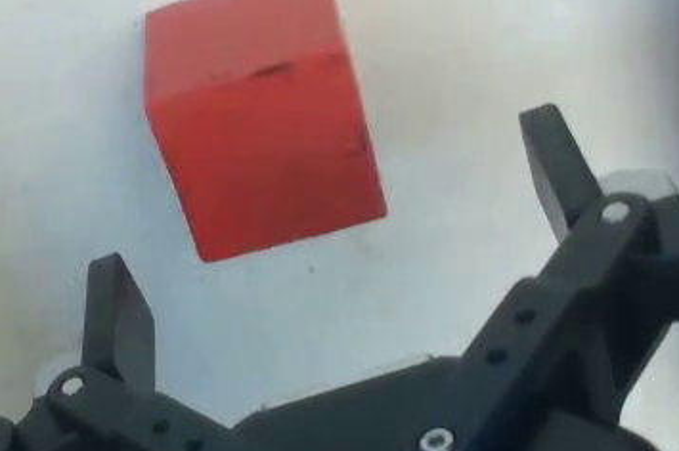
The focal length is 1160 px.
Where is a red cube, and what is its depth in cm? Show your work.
Position in the image: (262, 106)
Endpoints: (157, 140), (358, 86)
Span in pixels = sqrt((358 - 157)^2 + (140 - 86)^2) = 208 px
True span: about 4.8 cm
Depth = focal length * true span / span in pixels = 1160 * 4.8 / 208 = 26.8 cm
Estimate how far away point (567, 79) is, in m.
0.319
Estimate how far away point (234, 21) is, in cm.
28.3
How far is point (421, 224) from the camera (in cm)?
34.8
